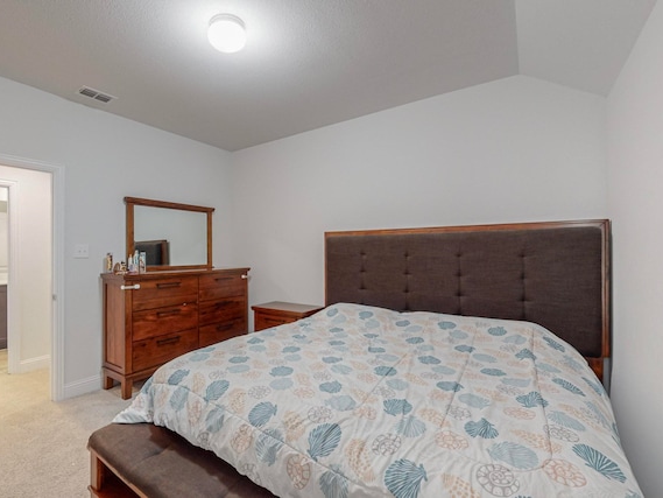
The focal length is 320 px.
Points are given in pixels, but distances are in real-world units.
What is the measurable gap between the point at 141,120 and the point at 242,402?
3.01m

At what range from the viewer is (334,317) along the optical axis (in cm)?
239

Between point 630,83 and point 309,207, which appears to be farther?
point 309,207

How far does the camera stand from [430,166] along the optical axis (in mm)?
2687

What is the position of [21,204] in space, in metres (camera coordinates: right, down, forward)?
(-3.16, -0.45, 3.20)

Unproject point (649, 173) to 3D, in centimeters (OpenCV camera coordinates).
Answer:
(131, -31, 138)

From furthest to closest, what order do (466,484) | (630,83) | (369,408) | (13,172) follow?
1. (13,172)
2. (630,83)
3. (369,408)
4. (466,484)

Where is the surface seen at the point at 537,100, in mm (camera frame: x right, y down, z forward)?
(1416, -1020, 2279)

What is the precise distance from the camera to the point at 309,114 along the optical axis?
296 centimetres

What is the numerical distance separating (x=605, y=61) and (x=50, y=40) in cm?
312

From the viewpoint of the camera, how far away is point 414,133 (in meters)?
2.76

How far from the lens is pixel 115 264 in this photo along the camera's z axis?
9.56ft

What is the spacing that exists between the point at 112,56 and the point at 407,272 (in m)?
2.51

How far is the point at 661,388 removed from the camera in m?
1.26

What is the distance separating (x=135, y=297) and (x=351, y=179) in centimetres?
216

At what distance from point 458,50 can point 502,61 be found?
35cm

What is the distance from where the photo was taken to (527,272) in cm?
220

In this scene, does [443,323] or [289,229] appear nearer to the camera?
[443,323]

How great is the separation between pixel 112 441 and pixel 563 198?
280 cm

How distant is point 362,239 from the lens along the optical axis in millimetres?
2838

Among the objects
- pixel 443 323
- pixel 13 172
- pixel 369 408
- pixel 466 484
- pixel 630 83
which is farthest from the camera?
pixel 13 172

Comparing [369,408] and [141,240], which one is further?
[141,240]

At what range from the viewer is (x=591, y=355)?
203cm
